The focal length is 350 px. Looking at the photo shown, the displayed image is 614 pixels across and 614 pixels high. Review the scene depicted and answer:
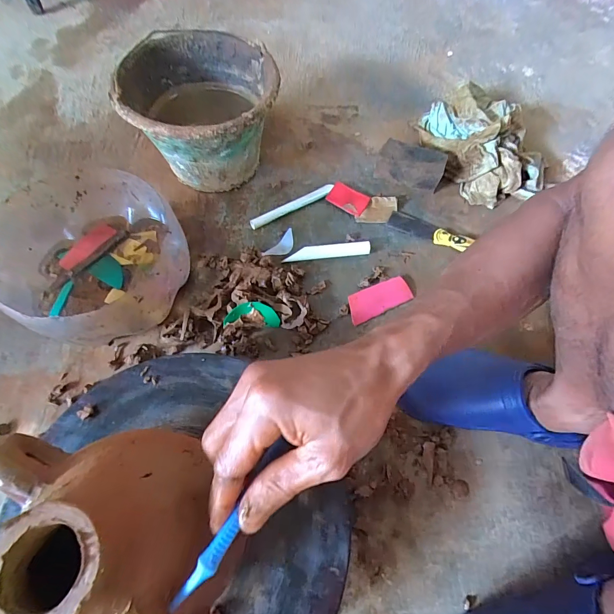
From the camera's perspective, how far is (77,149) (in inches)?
28.10

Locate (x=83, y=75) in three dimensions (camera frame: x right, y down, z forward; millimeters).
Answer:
(-536, -554, 837)

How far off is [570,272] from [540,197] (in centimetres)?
14.7

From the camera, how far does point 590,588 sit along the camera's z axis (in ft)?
1.160

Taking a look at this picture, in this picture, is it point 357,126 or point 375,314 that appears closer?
point 375,314

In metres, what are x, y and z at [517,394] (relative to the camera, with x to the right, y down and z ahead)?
(0.252, 0.104, 0.418)

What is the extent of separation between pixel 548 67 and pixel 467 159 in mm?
422

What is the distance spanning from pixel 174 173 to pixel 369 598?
71.7 cm

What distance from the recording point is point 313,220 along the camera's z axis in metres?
0.627

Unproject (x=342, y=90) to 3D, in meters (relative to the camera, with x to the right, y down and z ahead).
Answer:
(0.080, -0.484, 0.781)

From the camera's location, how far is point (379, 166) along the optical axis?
0.635m

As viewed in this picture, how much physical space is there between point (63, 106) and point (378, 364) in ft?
3.084

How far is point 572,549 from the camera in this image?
416 millimetres

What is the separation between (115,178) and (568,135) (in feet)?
2.825

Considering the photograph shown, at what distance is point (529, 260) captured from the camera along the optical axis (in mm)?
274

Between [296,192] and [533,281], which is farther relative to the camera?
[296,192]

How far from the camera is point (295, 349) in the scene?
51.5cm

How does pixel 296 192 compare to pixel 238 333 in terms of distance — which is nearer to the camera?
pixel 238 333

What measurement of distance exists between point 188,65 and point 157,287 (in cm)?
46.7

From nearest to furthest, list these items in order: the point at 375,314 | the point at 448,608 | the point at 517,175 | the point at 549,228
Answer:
the point at 549,228 < the point at 448,608 < the point at 375,314 < the point at 517,175

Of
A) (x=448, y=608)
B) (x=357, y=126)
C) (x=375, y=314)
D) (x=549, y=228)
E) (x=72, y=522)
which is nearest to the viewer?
(x=72, y=522)

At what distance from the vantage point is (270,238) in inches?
24.25

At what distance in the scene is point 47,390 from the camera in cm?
49.0
